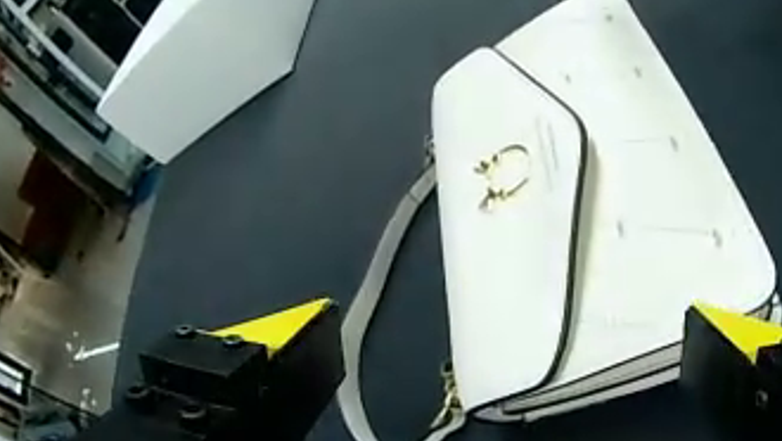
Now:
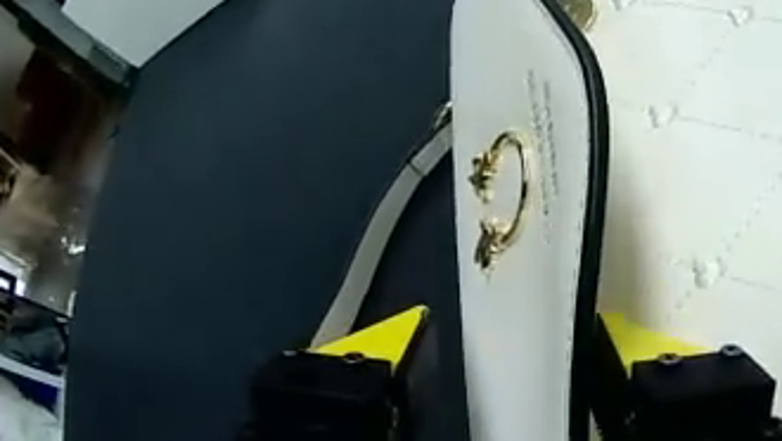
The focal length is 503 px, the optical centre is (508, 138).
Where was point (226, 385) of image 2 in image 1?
hidden
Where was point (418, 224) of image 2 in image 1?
[409, 245]
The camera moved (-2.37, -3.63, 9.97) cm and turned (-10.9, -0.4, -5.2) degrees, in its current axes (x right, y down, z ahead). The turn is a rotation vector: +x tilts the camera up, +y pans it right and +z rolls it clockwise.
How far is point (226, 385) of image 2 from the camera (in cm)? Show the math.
Same point in image 1: hidden, so can't triangulate
Estimated depth ≈ 22.4 cm
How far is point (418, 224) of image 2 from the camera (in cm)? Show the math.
Same point in image 1: (409, 245)
Lens distortion: small
Corrected for the turn = (409, 245) rotated by (10.9, 0.4, 5.2) degrees = (410, 139)
Disparity in y = 139 - 224 = -85 px
Pixels from centre = 139 - 138 = 1 px
Depth = (focal length * move down - pixels from centre * move ahead) / disparity = (503 * (-3.63) - 1 * 9.97) / (-85) = (-1825.89 - 9.97) / (-85) = -1835.86 / (-85) = 21.6 cm
